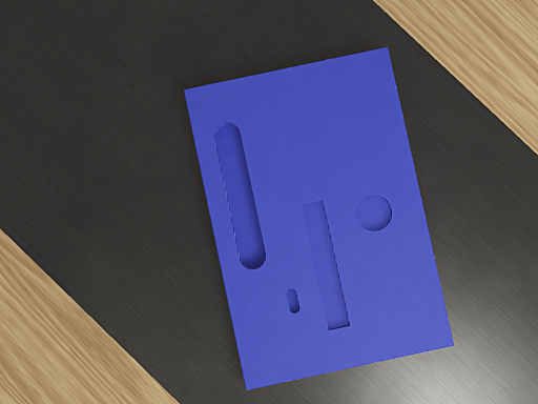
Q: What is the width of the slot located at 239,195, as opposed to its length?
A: ~0.6 inches
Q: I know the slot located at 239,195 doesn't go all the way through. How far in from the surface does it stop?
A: ~0.3 inches
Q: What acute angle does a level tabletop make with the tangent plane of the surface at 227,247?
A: ~0°
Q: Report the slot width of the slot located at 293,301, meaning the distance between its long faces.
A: ~0.2 inches
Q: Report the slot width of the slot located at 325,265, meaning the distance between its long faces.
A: ~0.5 inches
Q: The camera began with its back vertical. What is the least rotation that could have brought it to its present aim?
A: ~88°
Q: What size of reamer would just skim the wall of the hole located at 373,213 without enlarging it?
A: ~0.8 inches
